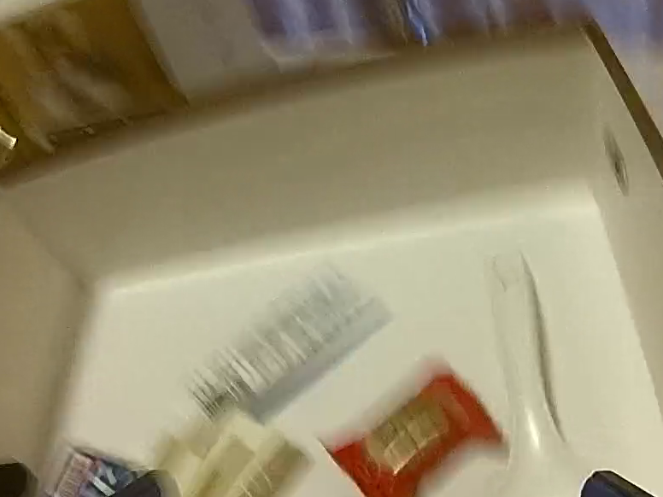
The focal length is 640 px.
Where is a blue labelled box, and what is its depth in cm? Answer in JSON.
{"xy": [89, 480], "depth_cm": 28.0}
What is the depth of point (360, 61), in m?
0.28
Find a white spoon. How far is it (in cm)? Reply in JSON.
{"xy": [529, 484], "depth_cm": 25.8}
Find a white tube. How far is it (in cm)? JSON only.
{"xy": [290, 347], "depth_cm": 31.3}
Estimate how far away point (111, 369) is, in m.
0.36
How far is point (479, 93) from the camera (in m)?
0.29
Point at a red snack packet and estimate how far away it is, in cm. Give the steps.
Location: (418, 433)
Edges: (359, 490), (475, 395)
Span in the image = √((475 − 359)² + (490 − 395)²) = 150 px
Physical span ≈ 6.2 cm
Distance = focal length × physical span / span in the image = 640 × 6.2 / 150 = 26.5 cm
